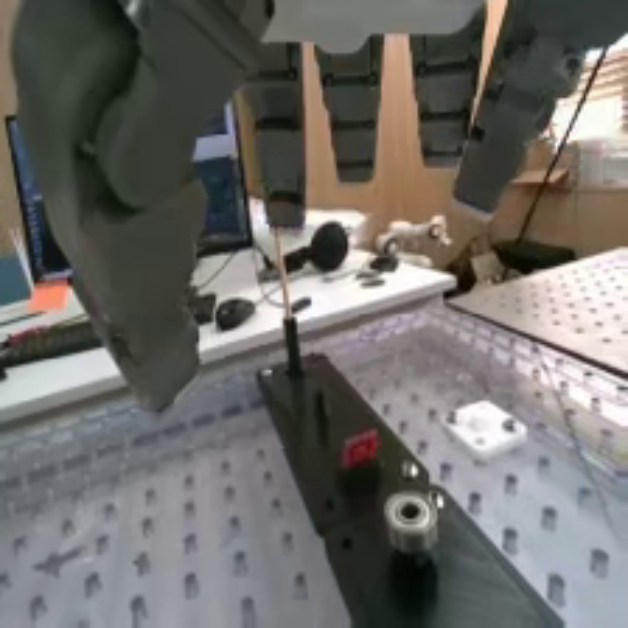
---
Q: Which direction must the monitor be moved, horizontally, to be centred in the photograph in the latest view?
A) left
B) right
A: B) right
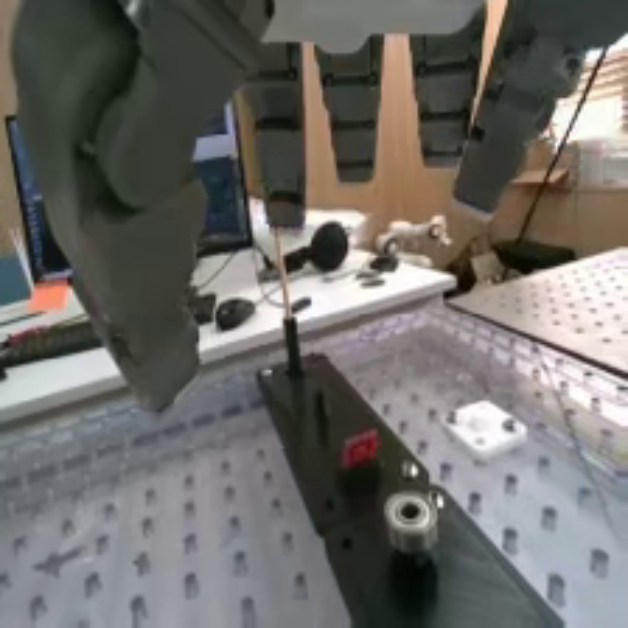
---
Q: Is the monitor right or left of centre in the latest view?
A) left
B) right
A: A) left
